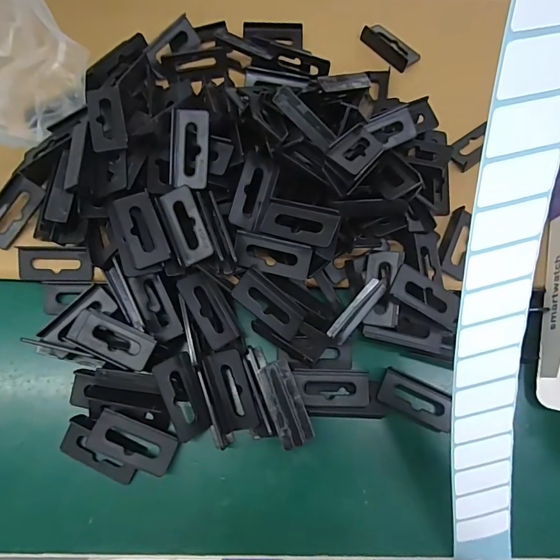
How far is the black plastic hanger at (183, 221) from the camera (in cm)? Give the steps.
Endpoints: (171, 191), (199, 261)
Physical span ≈ 4.6 cm
Span in the image = √((199 - 171)² + (261 - 191)²) = 75 px
Focal length ≈ 380 px
Depth = focal length × physical span / span in the image = 380 × 4.6 / 75 = 23.3 cm
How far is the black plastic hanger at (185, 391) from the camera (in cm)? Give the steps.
Endpoints: (168, 358), (198, 436)
Physical span ≈ 4.8 cm
Span in the image = √((198 - 168)² + (436 - 358)²) = 84 px
Depth = focal length × physical span / span in the image = 380 × 4.8 / 84 = 21.7 cm
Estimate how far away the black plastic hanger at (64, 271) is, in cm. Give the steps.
Endpoints: (18, 264), (92, 265)
Physical span ≈ 4.8 cm
Span in the image = √((92 - 18)² + (265 - 264)²) = 74 px
Depth = focal length × physical span / span in the image = 380 × 4.8 / 74 = 24.6 cm
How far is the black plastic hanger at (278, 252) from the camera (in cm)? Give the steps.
Endpoints: (234, 246), (310, 265)
Physical span ≈ 4.7 cm
Span in the image = √((310 - 234)² + (265 - 246)²) = 78 px
Depth = focal length × physical span / span in the image = 380 × 4.7 / 78 = 22.9 cm
